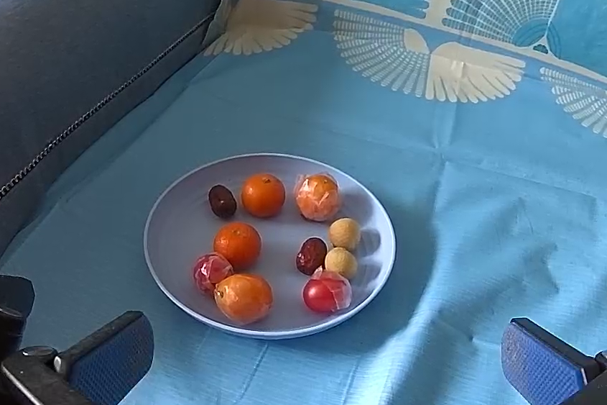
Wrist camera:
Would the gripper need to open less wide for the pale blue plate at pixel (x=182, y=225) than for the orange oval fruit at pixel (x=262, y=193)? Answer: no
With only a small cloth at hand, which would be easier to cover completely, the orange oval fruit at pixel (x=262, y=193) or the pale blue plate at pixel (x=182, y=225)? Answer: the orange oval fruit
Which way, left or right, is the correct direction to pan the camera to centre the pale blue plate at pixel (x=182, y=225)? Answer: left
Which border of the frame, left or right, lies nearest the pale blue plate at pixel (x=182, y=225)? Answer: left
